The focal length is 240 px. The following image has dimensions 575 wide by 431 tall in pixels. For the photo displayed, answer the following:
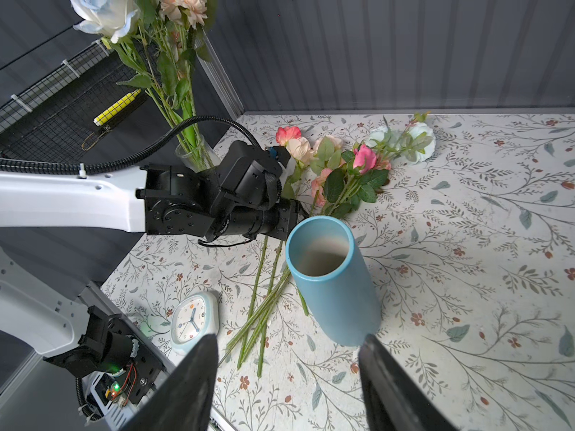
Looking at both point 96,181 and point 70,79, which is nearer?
point 96,181

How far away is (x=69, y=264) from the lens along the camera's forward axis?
66.1 centimetres

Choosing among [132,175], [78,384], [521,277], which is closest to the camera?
[132,175]

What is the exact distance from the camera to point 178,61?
428 millimetres

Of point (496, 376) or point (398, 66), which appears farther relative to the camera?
point (398, 66)

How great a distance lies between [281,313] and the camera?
1.456 ft

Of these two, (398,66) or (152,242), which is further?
(152,242)

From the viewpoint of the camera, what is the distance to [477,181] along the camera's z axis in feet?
1.456

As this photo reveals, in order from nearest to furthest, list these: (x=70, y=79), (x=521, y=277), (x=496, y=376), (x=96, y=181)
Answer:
1. (x=96, y=181)
2. (x=496, y=376)
3. (x=521, y=277)
4. (x=70, y=79)

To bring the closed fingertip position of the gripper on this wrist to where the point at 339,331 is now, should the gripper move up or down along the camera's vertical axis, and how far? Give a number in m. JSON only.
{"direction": "down", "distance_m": 0.094}

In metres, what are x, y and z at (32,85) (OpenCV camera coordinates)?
(-0.552, -0.264, 0.518)

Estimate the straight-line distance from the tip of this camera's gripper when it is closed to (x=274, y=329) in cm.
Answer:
36.7

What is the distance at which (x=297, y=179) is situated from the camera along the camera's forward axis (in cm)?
58.7

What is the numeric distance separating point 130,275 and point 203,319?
32.4cm

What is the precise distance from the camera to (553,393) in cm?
27.6

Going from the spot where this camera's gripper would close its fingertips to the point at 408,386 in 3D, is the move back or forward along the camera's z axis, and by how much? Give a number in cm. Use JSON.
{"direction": "back", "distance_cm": 2.6}

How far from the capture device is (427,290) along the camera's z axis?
0.378 metres

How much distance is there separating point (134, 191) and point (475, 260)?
1.579 ft

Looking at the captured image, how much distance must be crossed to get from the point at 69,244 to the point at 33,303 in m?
0.404

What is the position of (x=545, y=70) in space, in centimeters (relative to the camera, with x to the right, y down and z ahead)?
(49.5, -26.1, 45.4)

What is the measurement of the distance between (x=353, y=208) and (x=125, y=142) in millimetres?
666

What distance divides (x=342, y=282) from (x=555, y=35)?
57.9cm

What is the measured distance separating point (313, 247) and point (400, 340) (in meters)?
0.205

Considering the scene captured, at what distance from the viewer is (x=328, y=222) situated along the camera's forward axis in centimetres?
25.9

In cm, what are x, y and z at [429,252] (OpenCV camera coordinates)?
(24.0, 5.9, 40.8)

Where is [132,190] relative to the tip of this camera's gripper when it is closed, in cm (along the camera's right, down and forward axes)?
(-16.7, -7.4, 16.6)

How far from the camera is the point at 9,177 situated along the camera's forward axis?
22.7 centimetres
